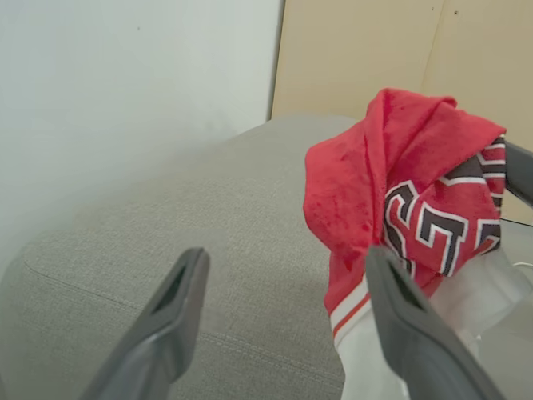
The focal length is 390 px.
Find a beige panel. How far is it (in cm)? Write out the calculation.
Position in the image: (371, 12)
Edges: (285, 10), (436, 28)
Apparent span = √((436 - 285)² + (28 - 10)²) = 152 px
Physical span ≈ 52.2 cm
Distance from the camera = focal length · physical span / apparent span = 390 · 52.2 / 152 = 133.9 cm
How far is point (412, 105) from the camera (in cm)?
22.3
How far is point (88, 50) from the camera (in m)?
0.713
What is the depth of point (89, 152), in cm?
78.7
